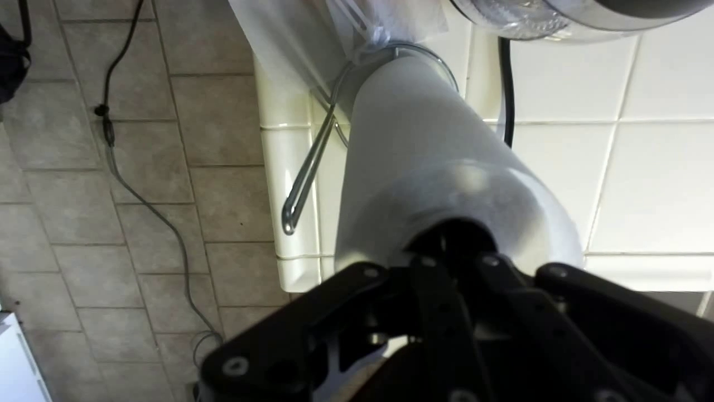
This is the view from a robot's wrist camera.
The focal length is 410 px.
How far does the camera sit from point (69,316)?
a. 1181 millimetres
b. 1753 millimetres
b.
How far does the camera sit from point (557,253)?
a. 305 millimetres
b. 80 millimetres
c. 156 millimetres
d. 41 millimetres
c.
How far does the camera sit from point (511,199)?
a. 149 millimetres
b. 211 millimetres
a.
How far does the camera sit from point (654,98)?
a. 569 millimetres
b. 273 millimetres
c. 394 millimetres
c.
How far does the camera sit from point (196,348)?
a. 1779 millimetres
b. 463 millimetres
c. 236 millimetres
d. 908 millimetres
a.
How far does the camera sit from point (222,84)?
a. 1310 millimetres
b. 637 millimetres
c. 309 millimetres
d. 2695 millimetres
a.
